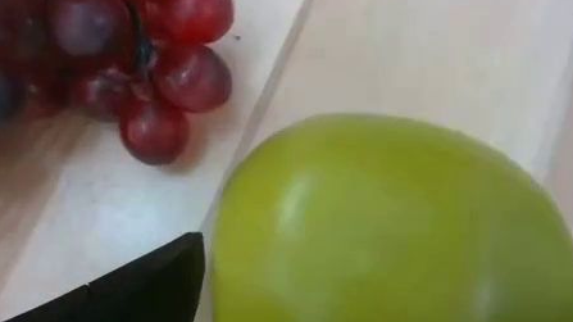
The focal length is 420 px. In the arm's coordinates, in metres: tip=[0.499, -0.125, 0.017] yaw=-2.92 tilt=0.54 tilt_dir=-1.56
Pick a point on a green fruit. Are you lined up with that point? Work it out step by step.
Green fruit: at (400, 291)
Spot straight below the gripper: (347, 250)
Error right in the picture ≈ -0.002 m
Error up in the picture ≈ -0.007 m
Picture right, in the arm's axes = (cos(yaw), sin(yaw)) = (cos(-2.92), sin(-2.92)) = (-0.976, -0.220)
Picture up, in the arm's axes = (-sin(yaw), cos(yaw)) = (0.220, -0.976)
Move = error right × picture right + error up × picture up = -0.002 × (-0.976, -0.220) + (-0.007) × (0.220, -0.976) = (0.000, 0.007) m
Target = tip + move = (0.499, -0.125) + (0.000, 0.007) = (0.499, -0.118) m
Distance to move = √(0.000² + 0.007²) = 0.007 m
Lined up (within 0.02 m)? 0.007 < 0.02, so yes
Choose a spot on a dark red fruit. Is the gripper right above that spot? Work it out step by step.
Dark red fruit: at (155, 130)
Spot straight below the gripper: (347, 250)
Error right in the picture ≈ -0.051 m
Error up in the picture ≈ 0.030 m
Picture right, in the arm's axes = (cos(yaw), sin(yaw)) = (cos(-2.92), sin(-2.92)) = (-0.976, -0.220)
Picture up, in the arm's axes = (-sin(yaw), cos(yaw)) = (0.220, -0.976)
Move = error right × picture right + error up × picture up = -0.051 × (-0.976, -0.220) + 0.030 × (0.220, -0.976) = (0.056, -0.018) m
Target = tip + move = (0.499, -0.125) + (0.056, -0.018) = (0.555, -0.143) m
Distance to move = √(0.056² + (-0.018)²) = 0.059 m
Lined up (within 0.02 m)? 0.059 ≥ 0.02, so no
